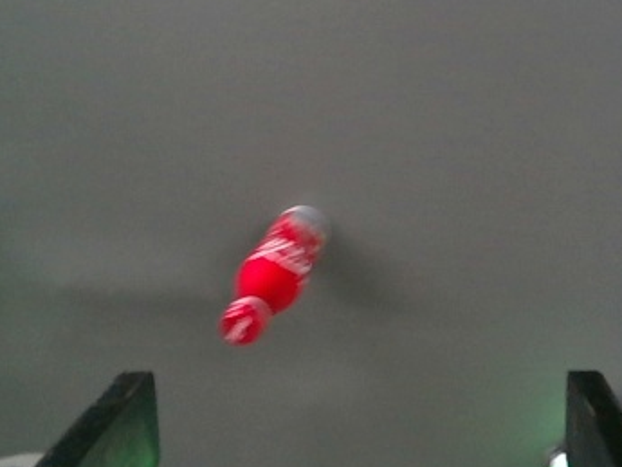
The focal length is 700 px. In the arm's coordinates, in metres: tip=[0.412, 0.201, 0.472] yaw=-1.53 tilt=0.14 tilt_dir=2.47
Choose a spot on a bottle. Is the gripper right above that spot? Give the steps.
Bottle: pixel (269, 273)
Where the gripper would land: (436, 85)
Gap right in the image ≈ -0.120 m
Gap up in the image ≈ -0.121 m
Image right, in the arm's axes = (cos(yaw), sin(yaw)) = (cos(-1.53), sin(-1.53)) = (0.041, -0.999)
Image up, in the arm's axes = (-sin(yaw), cos(yaw)) = (0.999, 0.041)
Move = gap right · image right + gap up · image up = -0.120 · (0.041, -0.999) + (-0.121) · (0.999, 0.041) = (-0.126, 0.115) m
Target = tip + move = (0.412, 0.201) + (-0.126, 0.115) = (0.286, 0.316) m
Length of the move = √((-0.126)² + 0.115²) = 0.171 m
Lined up (within 0.02 m)? 0.171 ≥ 0.02, so no
